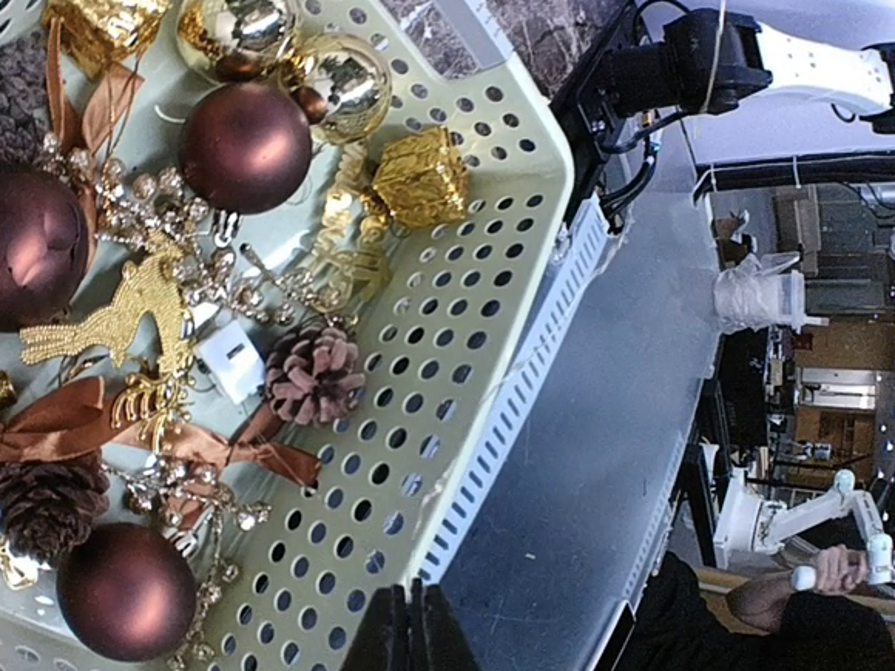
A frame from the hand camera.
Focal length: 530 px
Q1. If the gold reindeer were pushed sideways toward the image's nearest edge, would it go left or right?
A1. Left

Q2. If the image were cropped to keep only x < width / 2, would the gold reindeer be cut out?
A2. No

